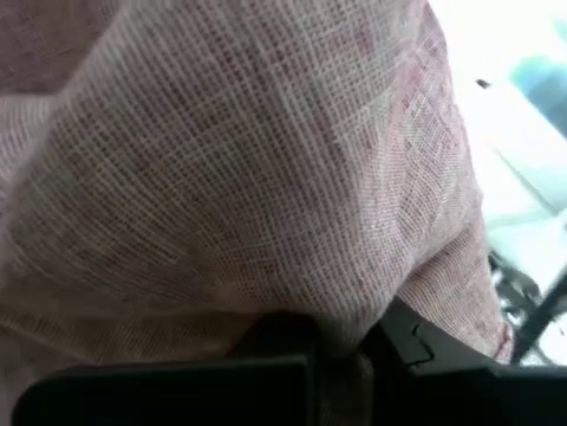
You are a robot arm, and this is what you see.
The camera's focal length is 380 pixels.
Prompt: Estimate how far the spot at (x=75, y=96) lies from the spot at (x=339, y=116) in the physical scene.
A. 0.047 m B. 0.017 m C. 0.028 m
Response: A

Prompt: Estimate depth: the spot at (x=289, y=26).
A. 0.063 m B. 0.031 m
Response: A

Prompt: I want to know how far the spot at (x=75, y=96) is from the camera.
A. 0.068 m B. 0.121 m
Response: A

Prompt: Need depth of the spot at (x=79, y=256) from the camera.
A. 0.079 m B. 0.353 m C. 0.130 m D. 0.214 m
Response: A

Prompt: distance from camera to the spot at (x=109, y=291)?
A. 0.033 m B. 0.021 m C. 0.083 m D. 0.053 m
Response: C

Prompt: Range to the spot at (x=339, y=116)?
A. 0.429 m B. 0.069 m C. 0.127 m D. 0.233 m
Response: B

Prompt: For this image, determine the depth of the spot at (x=191, y=68).
A. 0.126 m B. 0.064 m
Response: B

Prompt: Is distance camera to the spot at (x=160, y=86) smaller than 0.03 m?
A. No B. Yes
Response: A

